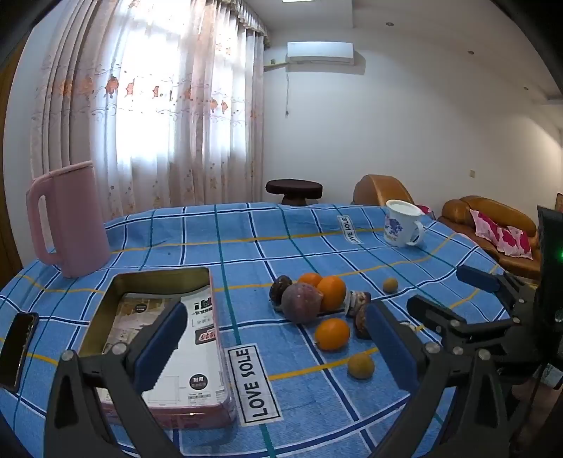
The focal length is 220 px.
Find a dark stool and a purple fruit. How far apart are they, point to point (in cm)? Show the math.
Dark stool: pixel (296, 191), depth ≈ 211.0 cm
Purple fruit: pixel (302, 299), depth ≈ 23.8 cm
Offset across the image ≈ 59.0 cm
Depth offset = 211.0 - 23.8 = 187.2 cm
Distance = √(offset across the image² + depth offset²) = √(59.0² + 187.2²) = 196.3 cm
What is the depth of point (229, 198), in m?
2.13
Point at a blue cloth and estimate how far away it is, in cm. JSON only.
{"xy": [333, 414], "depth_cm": 14.0}
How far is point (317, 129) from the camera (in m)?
2.29
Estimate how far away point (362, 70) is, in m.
1.81
